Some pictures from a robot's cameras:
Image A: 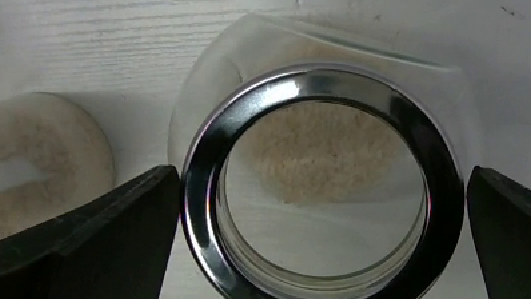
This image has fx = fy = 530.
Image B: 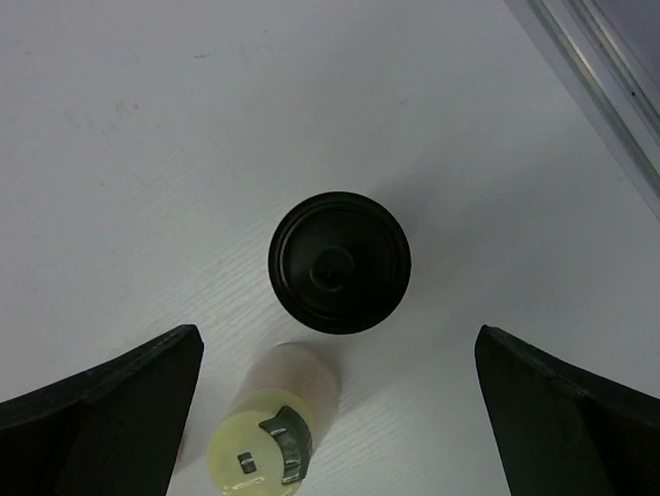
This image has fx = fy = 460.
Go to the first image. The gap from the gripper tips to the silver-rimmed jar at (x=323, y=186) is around 0.079m.
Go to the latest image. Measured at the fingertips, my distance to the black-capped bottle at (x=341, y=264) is 0.042m.
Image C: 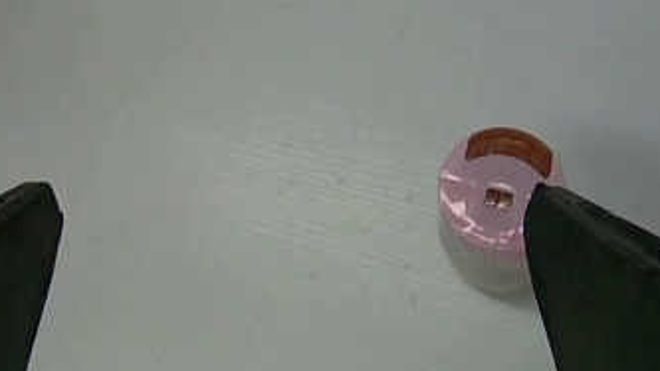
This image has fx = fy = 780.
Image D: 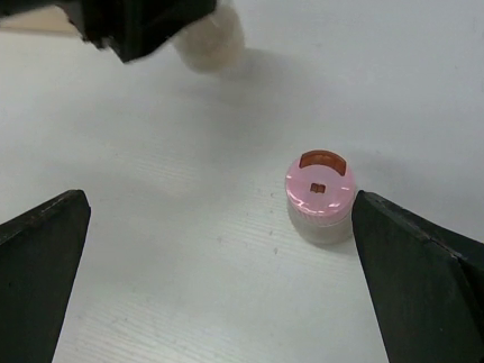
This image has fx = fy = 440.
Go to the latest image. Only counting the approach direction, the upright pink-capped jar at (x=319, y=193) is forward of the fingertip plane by 0.083m.
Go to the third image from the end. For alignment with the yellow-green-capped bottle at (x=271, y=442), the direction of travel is left.
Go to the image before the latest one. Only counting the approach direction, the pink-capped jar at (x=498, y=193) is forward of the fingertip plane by 0.076m.
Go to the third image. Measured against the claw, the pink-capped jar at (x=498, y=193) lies right.
